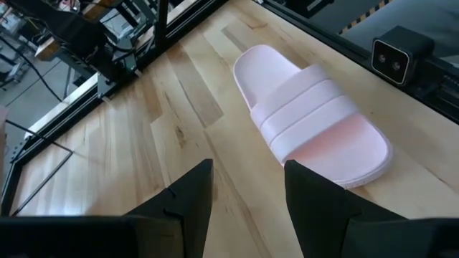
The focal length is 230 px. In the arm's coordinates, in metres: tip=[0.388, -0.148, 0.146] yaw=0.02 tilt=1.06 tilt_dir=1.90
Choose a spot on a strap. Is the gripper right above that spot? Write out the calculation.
Strap: at (308, 107)
Where the gripper would land: (321, 237)
Gap right in the image ~ 0.023 m (measured parallel to the ground, though from here the point appears left of the landing spot)
Gap up in the image ~ 0.115 m
Image right, in the arm's axes = (cos(yaw), sin(yaw)) = (cos(0.02), sin(0.02)) = (1.000, 0.020)
Image up, in the arm's axes = (-sin(yaw), cos(yaw)) = (-0.020, 1.000)
Move = gap right * image right + gap up * image up = 0.023 * (1.000, 0.020) + 0.115 * (-0.020, 1.000) = (0.021, 0.115) m
New position = tip + move = (0.388, -0.148) + (0.021, 0.115) = (0.409, -0.033) m
Length of the move = sqrt(0.021**2 + 0.115**2) = 0.117 m
Lined up (within 0.02 m)? 0.117 >= 0.02, so no
